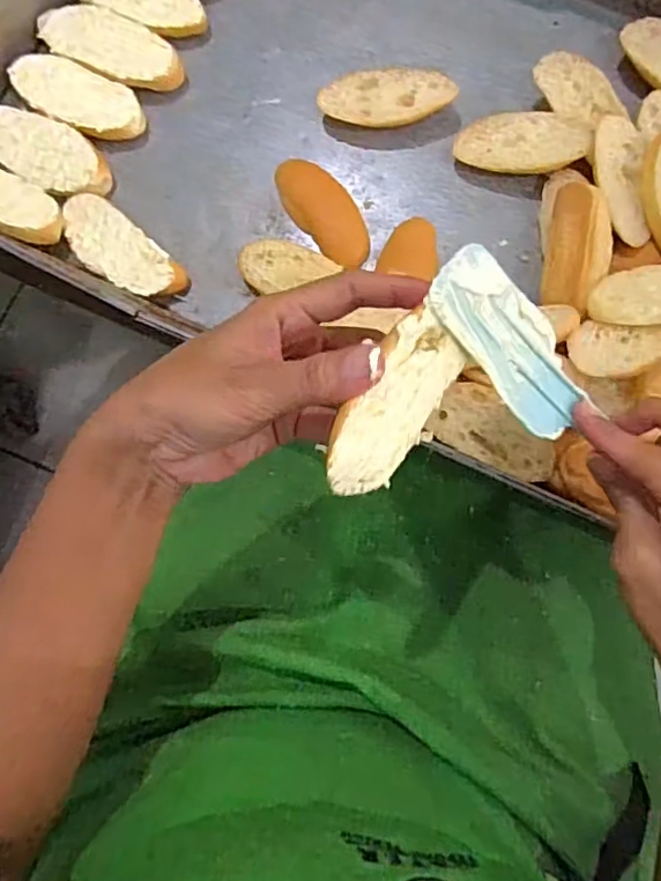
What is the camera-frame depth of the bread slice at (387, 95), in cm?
47.0
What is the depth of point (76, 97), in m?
0.46
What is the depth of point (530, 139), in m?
0.45
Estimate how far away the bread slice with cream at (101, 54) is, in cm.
47.3
